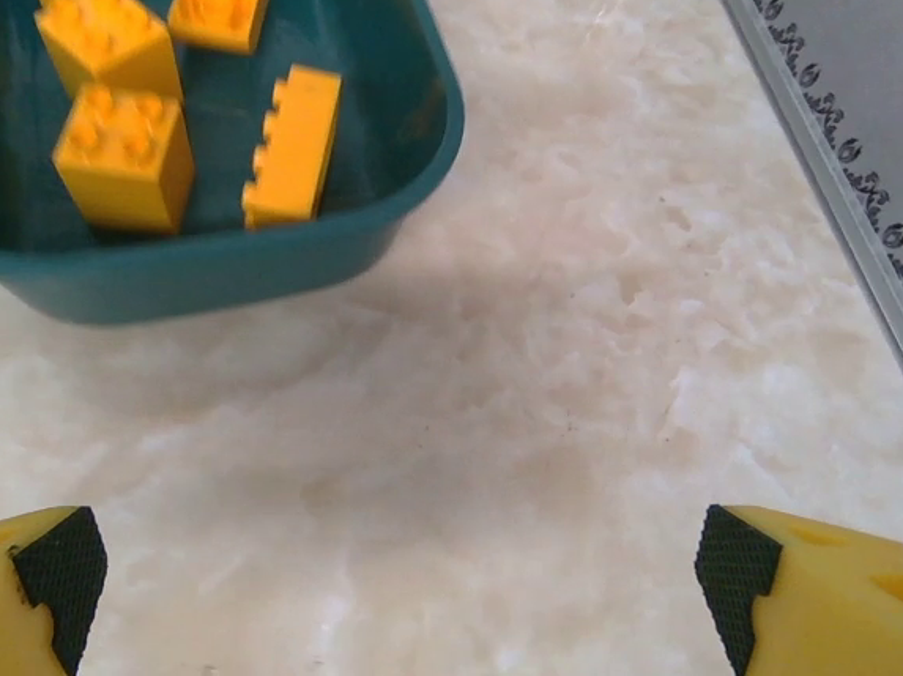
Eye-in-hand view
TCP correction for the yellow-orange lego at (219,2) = 0.07 m left / 0.07 m up.
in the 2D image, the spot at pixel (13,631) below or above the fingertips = Below.
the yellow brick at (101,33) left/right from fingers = 0.10 m left.
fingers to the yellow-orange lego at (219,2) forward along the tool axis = 0.21 m.
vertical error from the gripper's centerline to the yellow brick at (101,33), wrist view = 0.06 m up.
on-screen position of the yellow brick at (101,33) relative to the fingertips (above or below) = Above.
